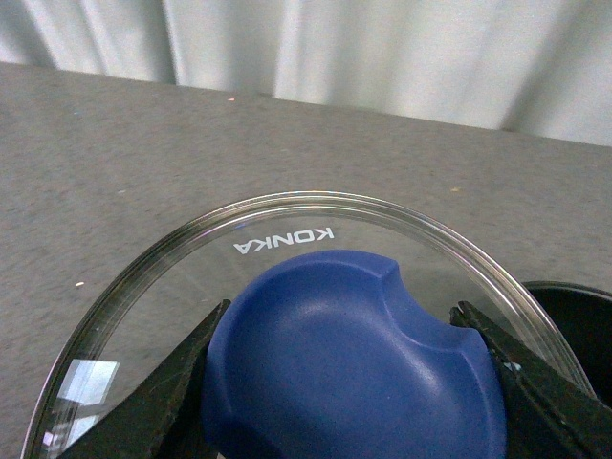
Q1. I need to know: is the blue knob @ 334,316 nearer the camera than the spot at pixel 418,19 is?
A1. Yes

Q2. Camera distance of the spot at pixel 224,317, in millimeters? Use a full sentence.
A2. Along the camera's viewing axis, the spot at pixel 224,317 is 83 millimeters out.

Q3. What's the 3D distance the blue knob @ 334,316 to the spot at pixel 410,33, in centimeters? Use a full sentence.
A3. The spot at pixel 410,33 lies at a distance from the blue knob @ 334,316 of about 40.2 centimeters.

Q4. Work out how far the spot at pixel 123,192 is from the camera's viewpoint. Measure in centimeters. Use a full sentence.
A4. The distance between the lens and the spot at pixel 123,192 is 37.4 centimeters.

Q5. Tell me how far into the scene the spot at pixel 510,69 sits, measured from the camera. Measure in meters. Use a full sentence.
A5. In camera coordinates, the spot at pixel 510,69 has a depth of 0.405 meters.

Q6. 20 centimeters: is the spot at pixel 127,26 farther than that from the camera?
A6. Yes

